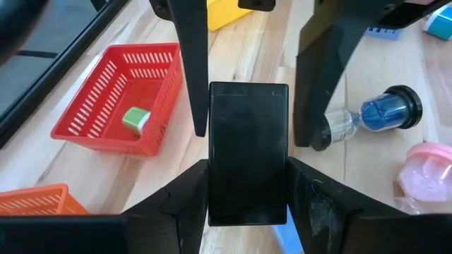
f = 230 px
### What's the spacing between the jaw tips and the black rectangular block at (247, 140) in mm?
20 millimeters.

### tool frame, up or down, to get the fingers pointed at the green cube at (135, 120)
Down.

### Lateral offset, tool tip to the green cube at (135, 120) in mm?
Left 119 millimeters.

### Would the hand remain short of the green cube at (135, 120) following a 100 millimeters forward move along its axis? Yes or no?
Yes.

